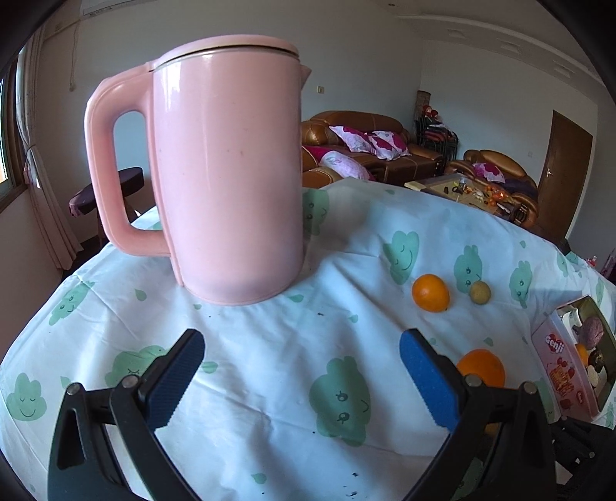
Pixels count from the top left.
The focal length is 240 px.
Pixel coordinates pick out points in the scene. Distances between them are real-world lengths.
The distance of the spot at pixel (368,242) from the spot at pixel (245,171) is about 16.2 centimeters.
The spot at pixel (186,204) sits 15.2 centimeters from the camera.
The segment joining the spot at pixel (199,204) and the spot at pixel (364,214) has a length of 18.1 centimeters.
